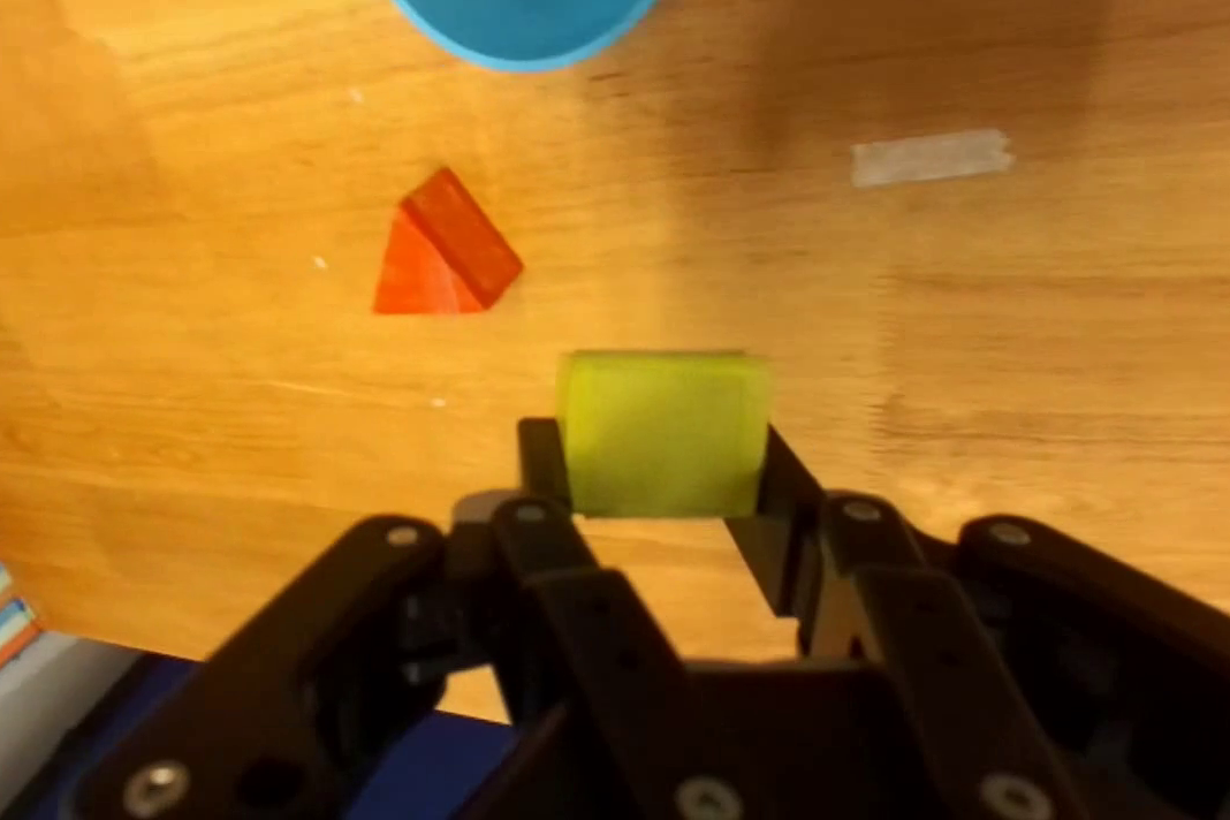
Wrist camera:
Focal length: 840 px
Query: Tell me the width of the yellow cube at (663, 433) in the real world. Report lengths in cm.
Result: 3.6 centimetres
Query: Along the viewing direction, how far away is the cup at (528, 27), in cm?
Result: 22.7 centimetres
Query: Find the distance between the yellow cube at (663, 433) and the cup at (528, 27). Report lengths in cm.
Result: 13.4 centimetres
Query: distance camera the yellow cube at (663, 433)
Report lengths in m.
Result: 0.148 metres
